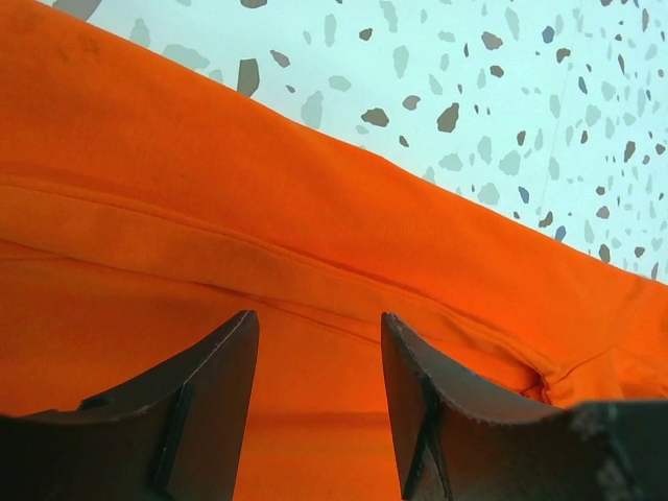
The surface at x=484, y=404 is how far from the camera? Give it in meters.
About 0.069 meters.
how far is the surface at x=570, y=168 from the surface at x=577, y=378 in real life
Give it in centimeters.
About 17.2 centimeters.
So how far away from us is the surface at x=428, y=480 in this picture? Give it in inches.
About 3.0 inches.
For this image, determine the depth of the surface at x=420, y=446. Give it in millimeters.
About 82 millimeters.
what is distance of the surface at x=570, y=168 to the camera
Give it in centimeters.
About 33.7 centimeters.
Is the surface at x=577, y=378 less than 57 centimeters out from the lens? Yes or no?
Yes.
